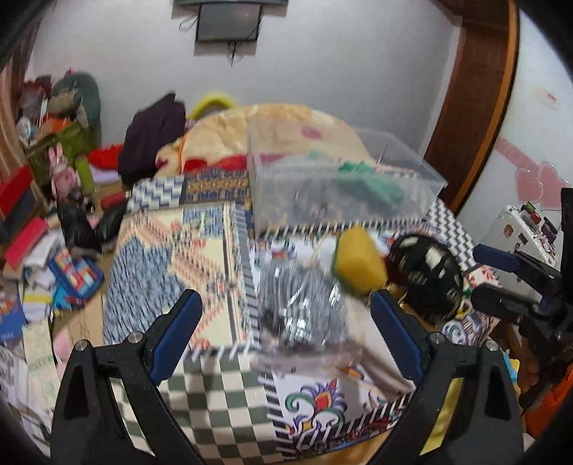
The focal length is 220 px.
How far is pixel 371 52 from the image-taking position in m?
1.219

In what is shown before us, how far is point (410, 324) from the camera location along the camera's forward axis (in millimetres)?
74

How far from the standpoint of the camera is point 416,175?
29.6 cm

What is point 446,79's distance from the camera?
1.404 m

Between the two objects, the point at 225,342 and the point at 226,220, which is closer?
the point at 225,342

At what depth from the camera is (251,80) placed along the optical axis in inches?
49.42

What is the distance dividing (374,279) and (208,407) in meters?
0.161

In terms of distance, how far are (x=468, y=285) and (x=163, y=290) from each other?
1.203 ft

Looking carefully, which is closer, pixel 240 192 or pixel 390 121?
pixel 240 192

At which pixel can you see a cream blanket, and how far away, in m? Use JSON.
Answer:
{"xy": [272, 125], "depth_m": 0.304}

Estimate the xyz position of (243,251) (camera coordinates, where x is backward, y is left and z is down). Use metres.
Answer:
(-0.220, 0.044, 0.021)

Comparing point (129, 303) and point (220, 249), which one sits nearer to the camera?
point (129, 303)

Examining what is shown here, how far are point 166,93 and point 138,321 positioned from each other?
1.581 metres

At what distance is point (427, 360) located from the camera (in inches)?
2.20

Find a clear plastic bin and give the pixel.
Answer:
[344,186]

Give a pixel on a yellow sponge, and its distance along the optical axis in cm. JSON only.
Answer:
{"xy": [360, 261], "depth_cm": 16.0}

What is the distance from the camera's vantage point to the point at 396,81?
144.1 centimetres

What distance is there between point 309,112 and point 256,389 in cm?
93.4

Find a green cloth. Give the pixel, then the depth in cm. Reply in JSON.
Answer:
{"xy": [369, 182], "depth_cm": 21.7}

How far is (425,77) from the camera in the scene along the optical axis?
142.1 cm

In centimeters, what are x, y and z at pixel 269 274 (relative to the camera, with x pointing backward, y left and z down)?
(-18.5, 1.4, 3.7)
